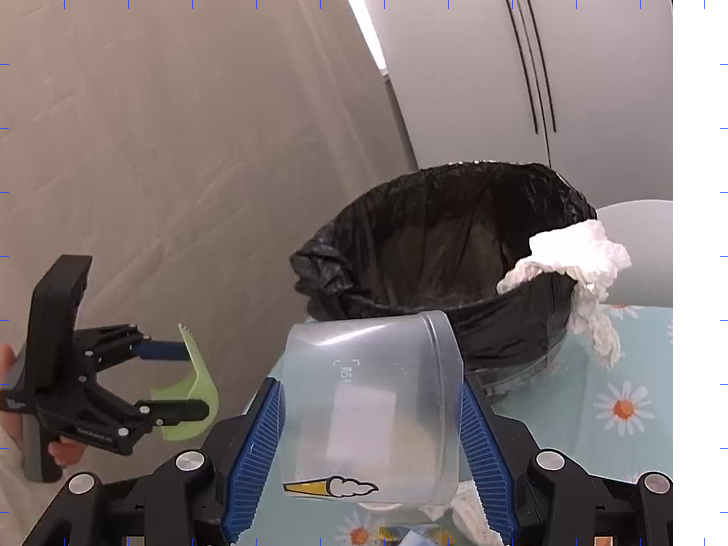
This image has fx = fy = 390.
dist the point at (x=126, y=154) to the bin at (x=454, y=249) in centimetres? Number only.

52.5

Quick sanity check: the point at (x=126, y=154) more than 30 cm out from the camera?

yes

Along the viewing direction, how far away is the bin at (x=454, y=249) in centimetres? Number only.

46.4

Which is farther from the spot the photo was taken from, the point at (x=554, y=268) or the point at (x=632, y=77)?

point at (x=632, y=77)

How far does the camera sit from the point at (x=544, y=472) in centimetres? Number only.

6.5

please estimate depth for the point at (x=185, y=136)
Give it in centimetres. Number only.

64.0

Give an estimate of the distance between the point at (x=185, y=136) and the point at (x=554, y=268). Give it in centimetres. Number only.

63.9

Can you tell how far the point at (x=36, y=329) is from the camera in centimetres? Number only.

19.6

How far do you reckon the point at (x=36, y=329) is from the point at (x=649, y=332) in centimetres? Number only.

57.1

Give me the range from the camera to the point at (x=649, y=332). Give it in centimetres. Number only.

33.3

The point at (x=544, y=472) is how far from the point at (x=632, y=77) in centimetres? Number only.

128.7

